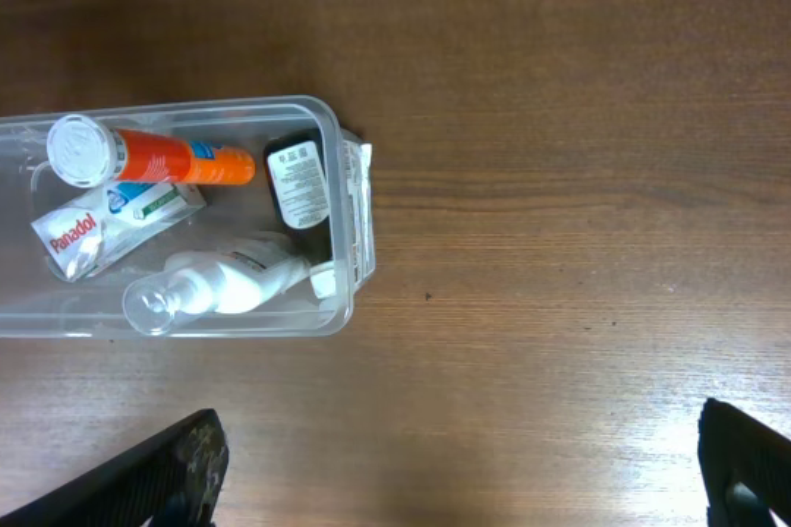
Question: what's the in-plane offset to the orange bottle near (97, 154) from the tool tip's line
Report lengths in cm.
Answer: 16.7 cm to the left and 2.4 cm up, roughly.

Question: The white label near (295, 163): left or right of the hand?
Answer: Left, as far as I can tell.

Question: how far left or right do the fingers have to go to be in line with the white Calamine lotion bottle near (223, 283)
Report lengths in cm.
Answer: Maybe 12.5 cm to the left.

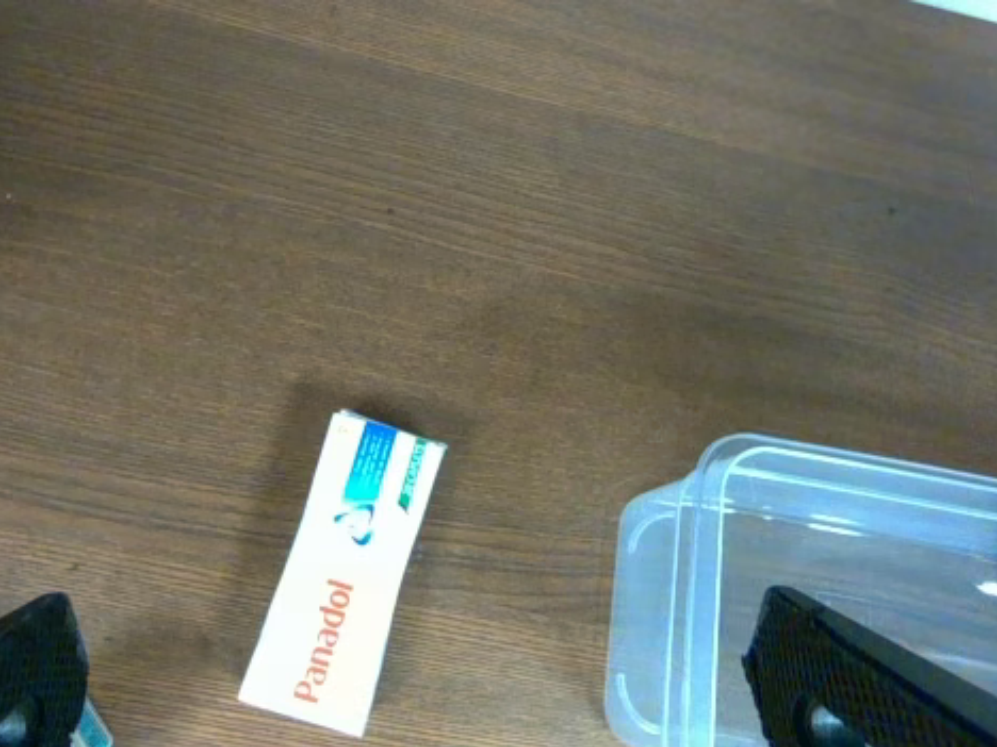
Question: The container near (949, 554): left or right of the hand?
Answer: Right, as far as I can tell.

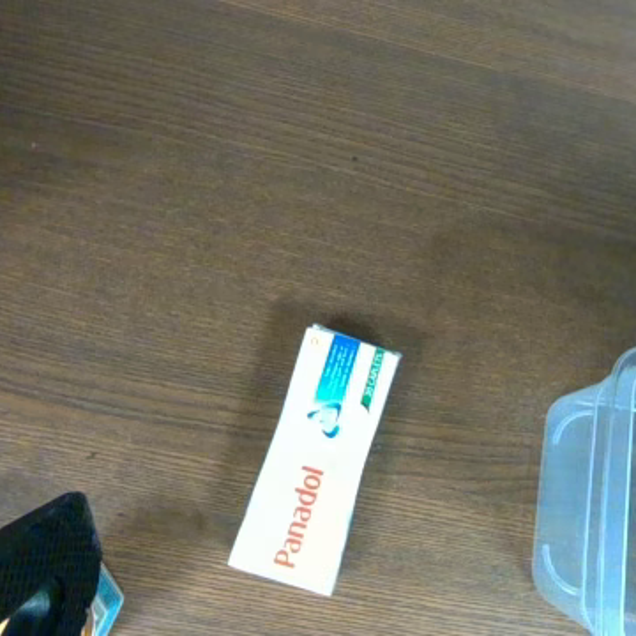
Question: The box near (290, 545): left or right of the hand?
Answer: Left, as far as I can tell.

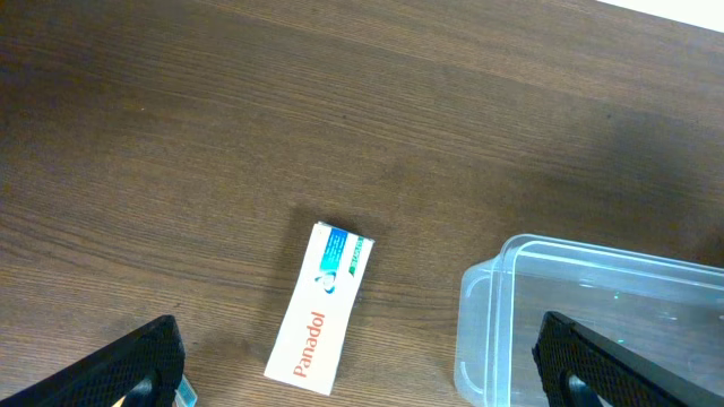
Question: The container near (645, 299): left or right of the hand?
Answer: Right, as far as I can tell.

